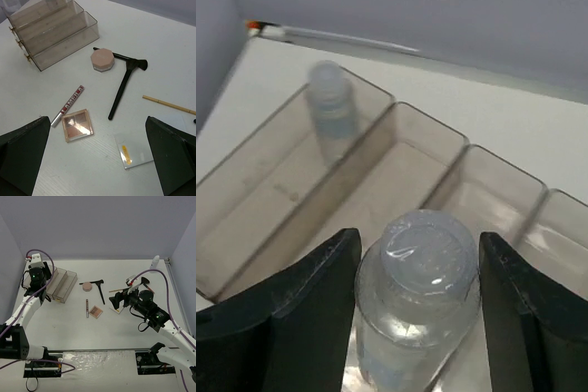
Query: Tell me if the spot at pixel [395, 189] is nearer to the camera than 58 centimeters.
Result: yes
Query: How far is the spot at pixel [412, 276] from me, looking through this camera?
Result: 11.2 centimeters
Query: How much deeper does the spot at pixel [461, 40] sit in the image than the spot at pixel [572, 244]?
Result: 10.5 centimeters
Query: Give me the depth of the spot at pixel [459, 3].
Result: 45.5 centimeters
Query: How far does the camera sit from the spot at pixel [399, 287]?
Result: 11.2 centimeters
